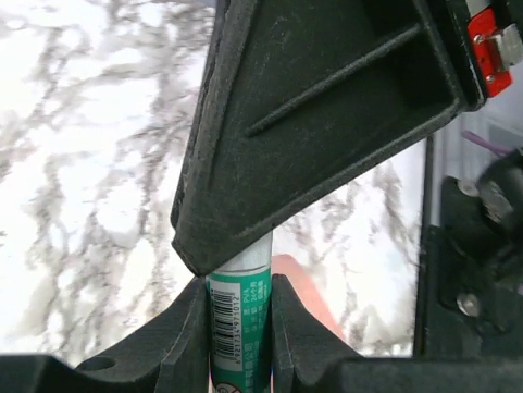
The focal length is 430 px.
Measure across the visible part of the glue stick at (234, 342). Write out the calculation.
Physical size ~ 1.2 cm
Edge pixels: (212, 342), (270, 342)
Size in the image = 270 - 212 = 58 px
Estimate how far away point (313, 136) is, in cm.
11.2
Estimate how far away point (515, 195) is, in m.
0.419
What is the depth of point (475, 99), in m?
0.106
